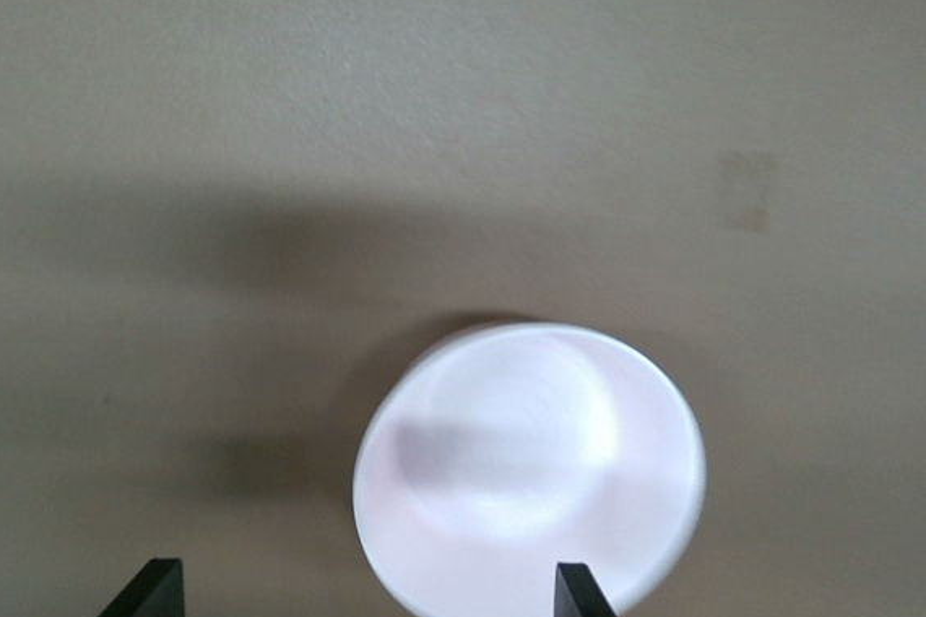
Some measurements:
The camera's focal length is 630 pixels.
the white bowl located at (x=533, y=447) left or right of hand: right
the white bowl ahead of fingertips along the gripper's pointing direction: 4 inches
